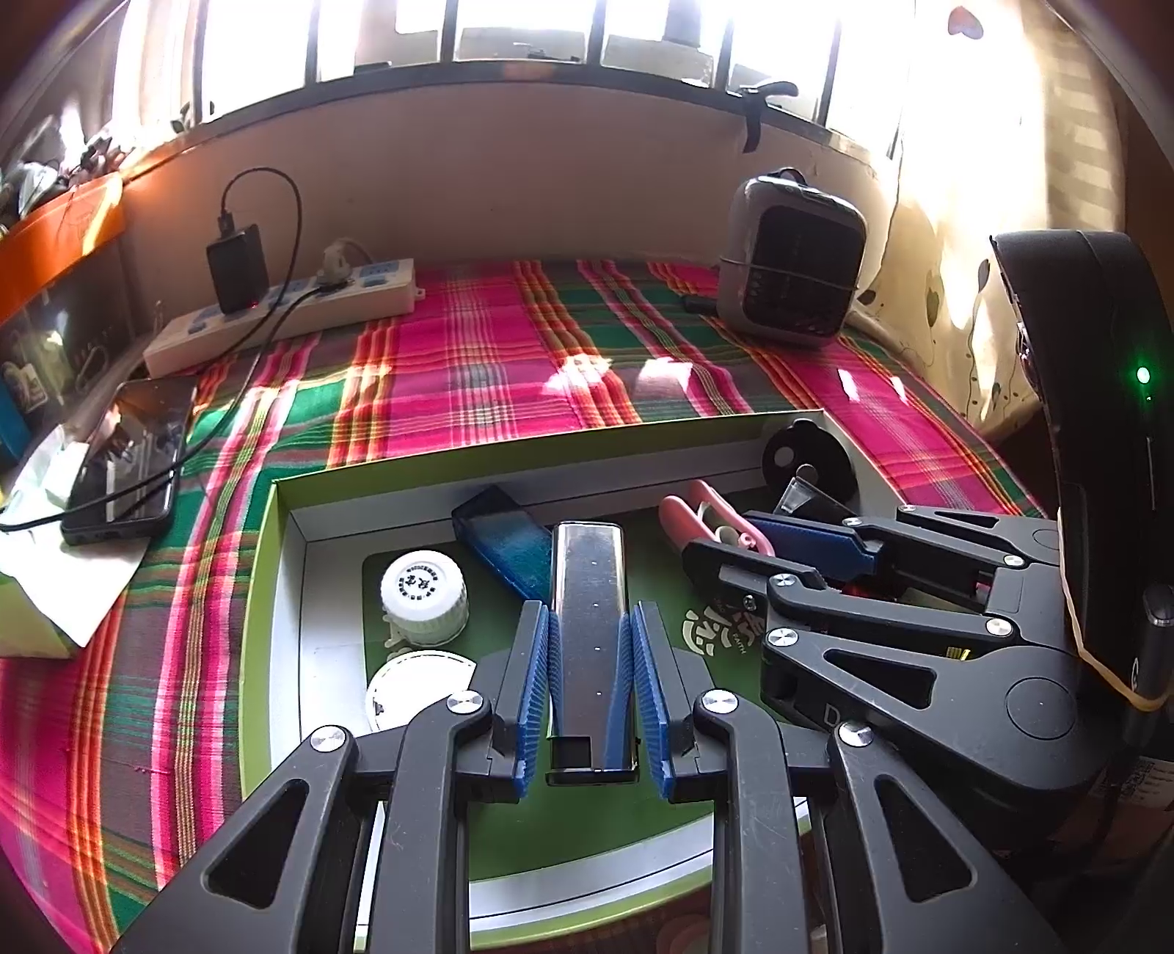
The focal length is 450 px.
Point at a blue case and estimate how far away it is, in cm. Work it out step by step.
Pixel: (507, 543)
Edge pixels: (492, 567), (533, 519)
Size in the image = sqrt((533 - 492)^2 + (567 - 519)^2) = 63 px
Physical size ≈ 2.2 cm
Distance from the camera = focal length * physical size / size in the image = 450 * 2.2 / 63 = 15.7 cm
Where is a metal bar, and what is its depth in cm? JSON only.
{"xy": [587, 646], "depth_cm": 11.1}
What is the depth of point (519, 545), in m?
0.151
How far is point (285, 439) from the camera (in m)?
0.198
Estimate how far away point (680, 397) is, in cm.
25.5
